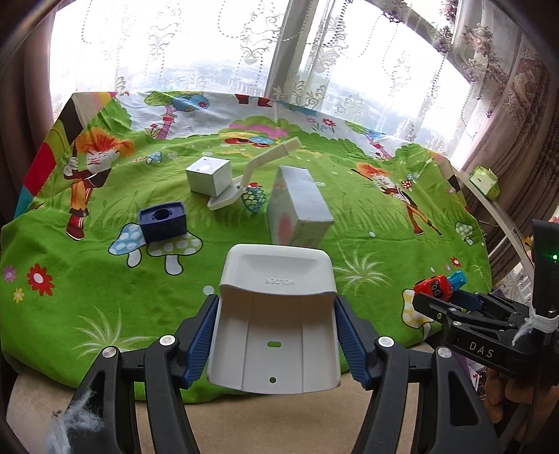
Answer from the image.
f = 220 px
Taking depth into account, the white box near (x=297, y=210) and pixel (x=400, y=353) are 13.6 cm apart.
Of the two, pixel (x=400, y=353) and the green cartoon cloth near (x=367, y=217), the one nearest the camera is pixel (x=400, y=353).
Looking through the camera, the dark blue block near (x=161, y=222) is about 18.5 cm away.
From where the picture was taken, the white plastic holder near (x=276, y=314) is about 10.7 cm away.
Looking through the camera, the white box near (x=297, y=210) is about 17.6 cm away.
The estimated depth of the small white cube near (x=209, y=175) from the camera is 23.4 cm.
